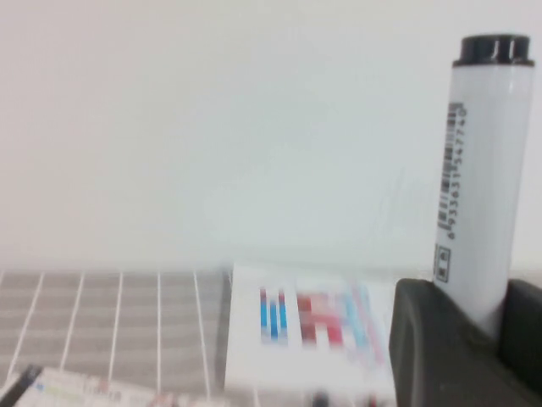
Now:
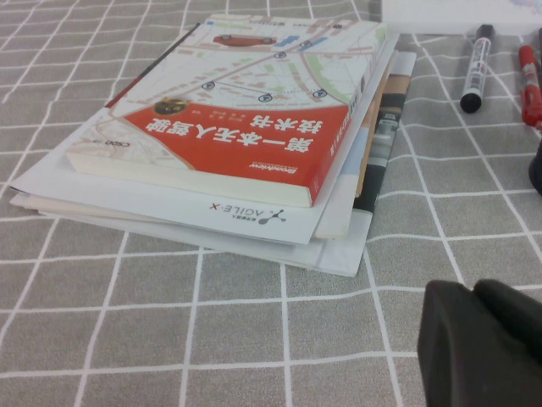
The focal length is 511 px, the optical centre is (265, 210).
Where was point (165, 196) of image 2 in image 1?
out of view
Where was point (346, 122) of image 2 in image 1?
out of view
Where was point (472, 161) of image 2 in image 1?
out of view
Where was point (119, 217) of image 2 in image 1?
out of view
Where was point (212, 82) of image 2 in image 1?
out of view
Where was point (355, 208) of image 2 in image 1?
out of view
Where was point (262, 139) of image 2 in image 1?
out of view
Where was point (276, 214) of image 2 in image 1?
out of view
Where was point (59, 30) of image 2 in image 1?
out of view
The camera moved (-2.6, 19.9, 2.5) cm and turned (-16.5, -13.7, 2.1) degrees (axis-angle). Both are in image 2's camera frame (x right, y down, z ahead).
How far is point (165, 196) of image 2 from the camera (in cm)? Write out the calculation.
Same point in image 1: out of view, so can't triangulate
Depth ≈ 32.9 cm
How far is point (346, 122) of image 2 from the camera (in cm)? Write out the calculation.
Same point in image 1: out of view, so can't triangulate
Depth ≈ 35.9 cm
